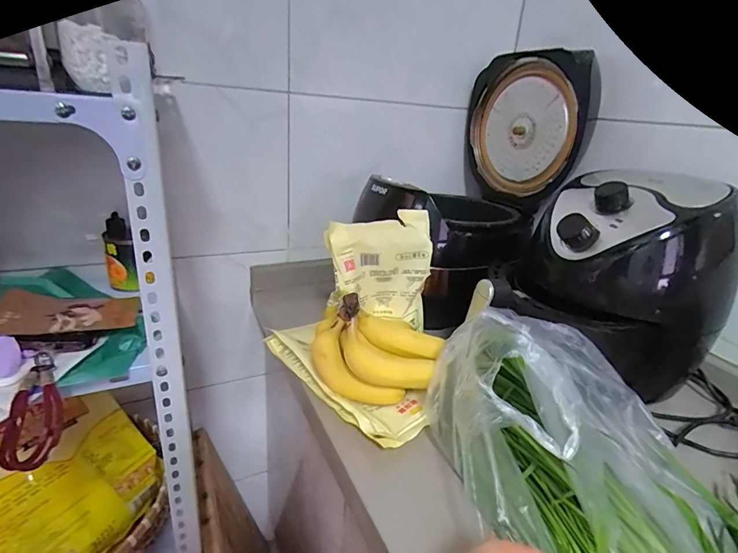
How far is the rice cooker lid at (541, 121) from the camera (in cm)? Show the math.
Opposite edges: (531, 50), (531, 214)
Physical span ≈ 32.7 cm
Span in pixels = 214 − 50 = 164 px
Focal length ≈ 410 px
Depth = focal length × physical span ÷ span in pixels = 410 × 32.7 ÷ 164 = 81.8 cm
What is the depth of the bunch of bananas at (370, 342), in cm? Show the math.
Opposite edges: (316, 328), (427, 388)
Physical span ≈ 16.5 cm
Span in pixels = √((427 − 316)² + (388 − 328)²) = 126 px
Depth = focal length × physical span ÷ span in pixels = 410 × 16.5 ÷ 126 = 53.7 cm
